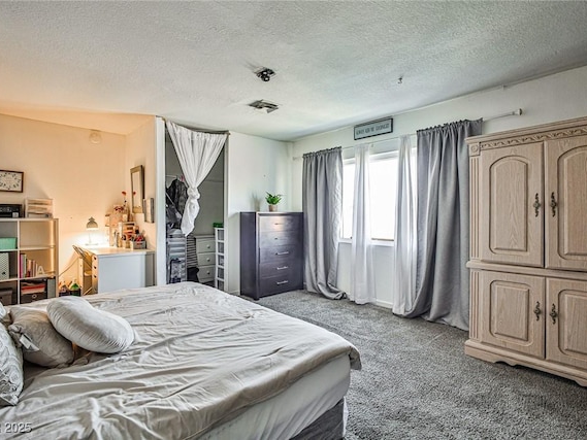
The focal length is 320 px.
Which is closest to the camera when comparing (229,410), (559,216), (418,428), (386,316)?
(229,410)

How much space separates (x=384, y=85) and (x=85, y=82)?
2.80 meters

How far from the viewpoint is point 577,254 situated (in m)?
2.19

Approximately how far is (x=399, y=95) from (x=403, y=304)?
2.37m

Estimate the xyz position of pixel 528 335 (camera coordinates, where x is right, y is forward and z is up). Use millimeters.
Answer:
(1808, 2383, -888)

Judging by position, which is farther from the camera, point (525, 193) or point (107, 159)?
point (107, 159)

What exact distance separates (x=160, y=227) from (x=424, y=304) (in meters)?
3.36

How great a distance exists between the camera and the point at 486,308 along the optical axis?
261 cm

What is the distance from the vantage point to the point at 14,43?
2.33 m

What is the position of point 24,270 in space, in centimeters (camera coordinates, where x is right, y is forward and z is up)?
(-317, 385, -60)

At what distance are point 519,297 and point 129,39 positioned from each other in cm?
347

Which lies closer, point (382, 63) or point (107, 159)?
point (382, 63)

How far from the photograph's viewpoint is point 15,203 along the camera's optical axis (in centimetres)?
418

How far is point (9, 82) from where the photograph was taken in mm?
3016

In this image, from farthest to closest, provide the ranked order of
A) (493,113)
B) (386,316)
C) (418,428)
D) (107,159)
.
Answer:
(107,159)
(386,316)
(493,113)
(418,428)

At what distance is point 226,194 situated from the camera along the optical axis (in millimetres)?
4843

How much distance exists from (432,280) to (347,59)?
8.31 ft

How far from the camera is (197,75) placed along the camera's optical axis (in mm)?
2857

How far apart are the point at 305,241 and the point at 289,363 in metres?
3.75

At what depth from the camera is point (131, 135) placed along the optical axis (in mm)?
4833

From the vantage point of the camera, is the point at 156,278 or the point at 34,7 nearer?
the point at 34,7

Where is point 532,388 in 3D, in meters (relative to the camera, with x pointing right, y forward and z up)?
(1.66, 2.15, -1.17)

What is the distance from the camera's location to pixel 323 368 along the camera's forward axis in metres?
1.51
